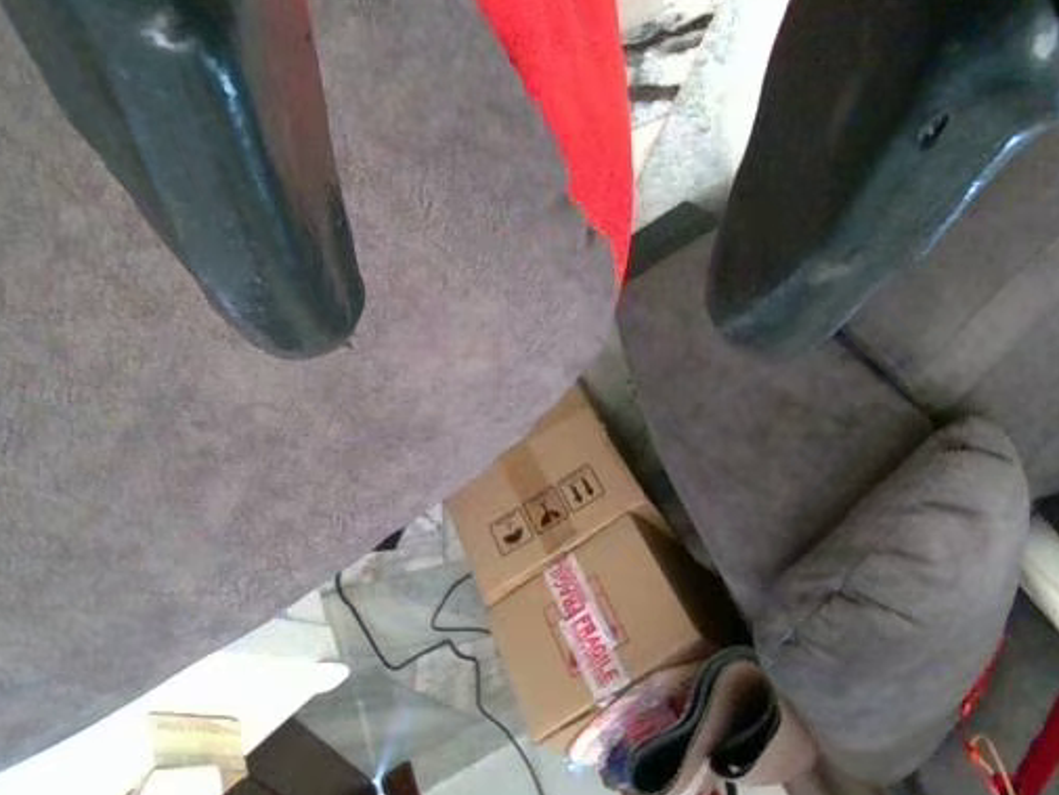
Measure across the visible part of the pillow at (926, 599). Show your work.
Actual span ~ 27.5 cm
Edges: (801, 715), (1029, 504)
Apparent span = sqrt((1029 - 801)**2 + (715 - 504)**2) = 311 px
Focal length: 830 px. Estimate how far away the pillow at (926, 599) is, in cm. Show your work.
Depth = focal length * actual span / apparent span = 830 * 27.5 / 311 = 73.4 cm
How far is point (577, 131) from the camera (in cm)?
37.5
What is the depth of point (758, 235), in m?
0.089
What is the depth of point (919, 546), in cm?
66.8
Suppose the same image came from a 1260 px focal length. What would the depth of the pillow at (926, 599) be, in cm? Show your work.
Depth = focal length * actual span / apparent span = 1260 * 27.5 / 311 = 111.4 cm
